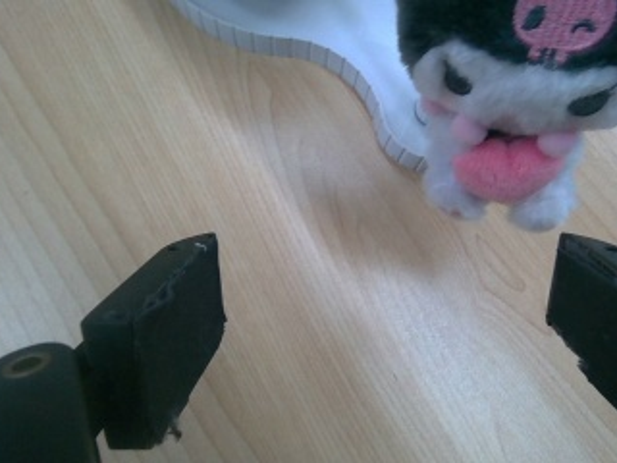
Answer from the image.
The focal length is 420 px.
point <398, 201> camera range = 22 cm
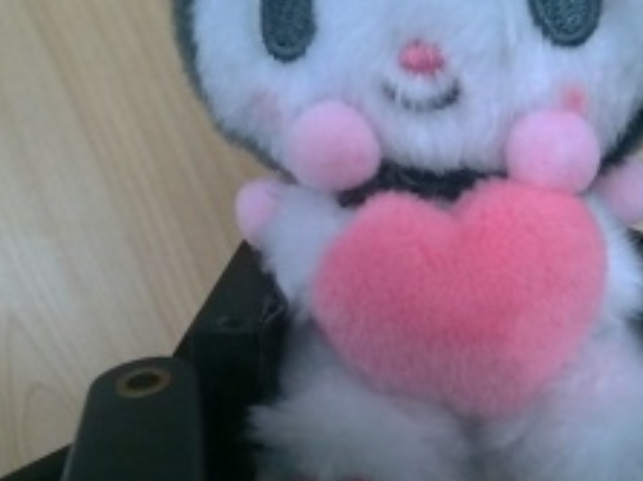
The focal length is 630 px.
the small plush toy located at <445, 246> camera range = 7 cm
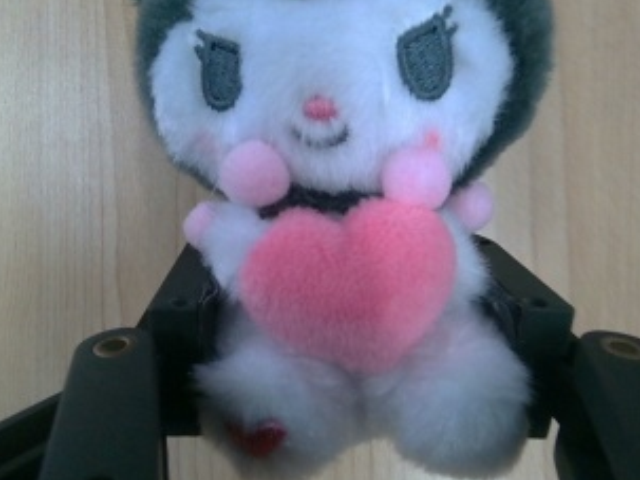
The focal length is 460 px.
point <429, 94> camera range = 7 cm
